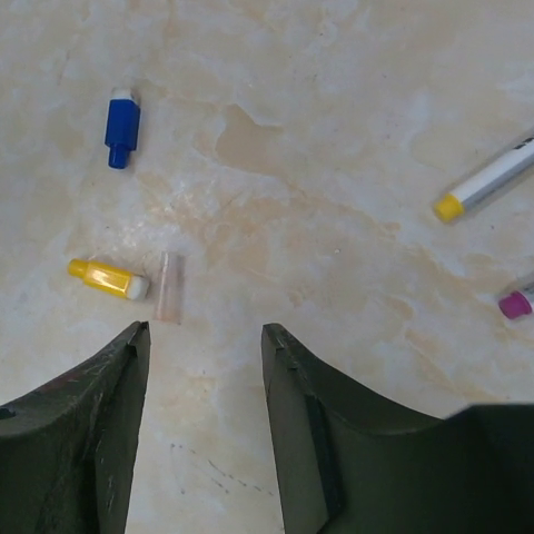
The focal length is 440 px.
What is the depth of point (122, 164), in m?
0.22
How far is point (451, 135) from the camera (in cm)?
19.1
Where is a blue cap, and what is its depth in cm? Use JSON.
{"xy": [122, 117], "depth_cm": 21.6}
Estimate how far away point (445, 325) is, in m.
0.18
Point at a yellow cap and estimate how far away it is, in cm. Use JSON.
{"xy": [448, 208], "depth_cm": 18.2}
